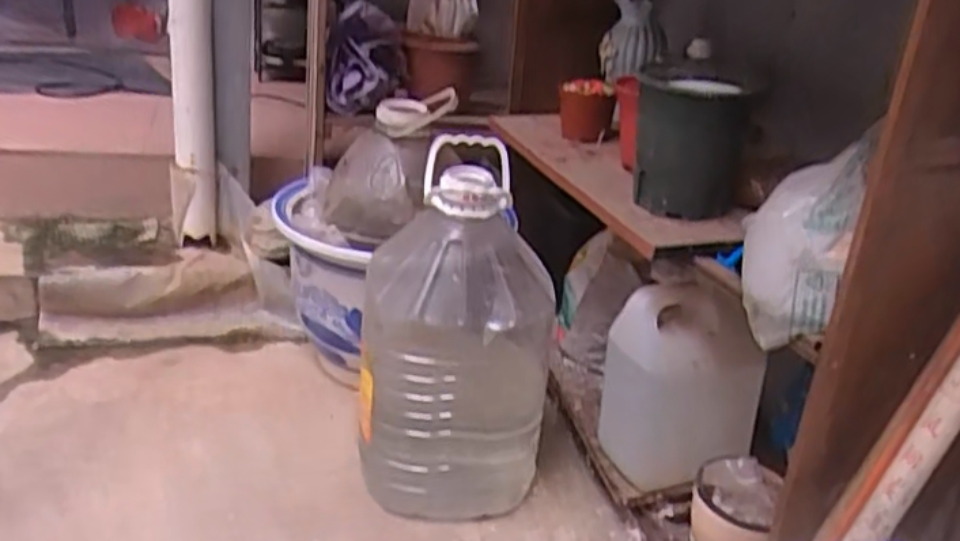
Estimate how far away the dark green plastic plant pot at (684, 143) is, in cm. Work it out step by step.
Edge pixels: (691, 68), (691, 221)
Actual size ≈ 19.1 cm
Size in the image = 221 − 68 = 153 px
Focal length ≈ 830 px
Depth = focal length × actual size ÷ size in the image = 830 × 19.1 ÷ 153 = 103.6 cm
